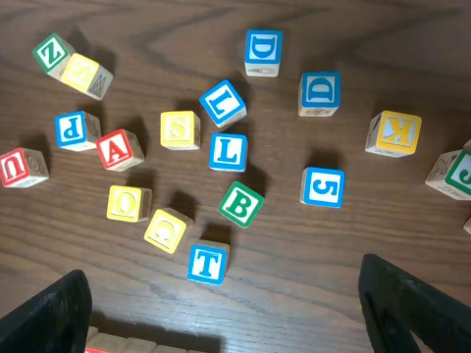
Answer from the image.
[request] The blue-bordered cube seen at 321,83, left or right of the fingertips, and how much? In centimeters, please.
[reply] 8.7 cm to the right, roughly.
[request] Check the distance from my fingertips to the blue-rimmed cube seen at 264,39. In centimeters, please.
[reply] Estimated at 23.6 cm.
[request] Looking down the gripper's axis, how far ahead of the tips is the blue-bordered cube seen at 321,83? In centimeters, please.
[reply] 19.8 cm ahead.
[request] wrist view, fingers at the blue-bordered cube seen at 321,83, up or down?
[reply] It has to go up to point at the blue-bordered cube seen at 321,83.
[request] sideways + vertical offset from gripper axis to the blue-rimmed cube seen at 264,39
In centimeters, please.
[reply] The in-plane displacement from the gripper axis to the blue-rimmed cube seen at 264,39 amounts to 4.1 cm to the right and 6.4 cm up.
